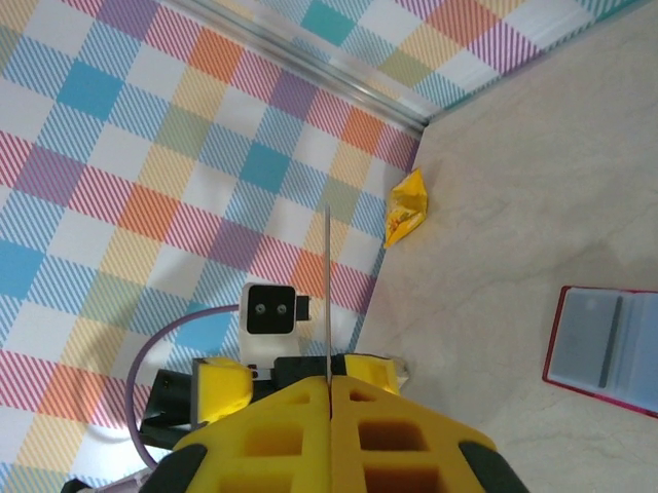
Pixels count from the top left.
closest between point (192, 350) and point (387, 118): point (192, 350)
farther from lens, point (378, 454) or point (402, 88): point (402, 88)
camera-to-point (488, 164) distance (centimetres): 64.3
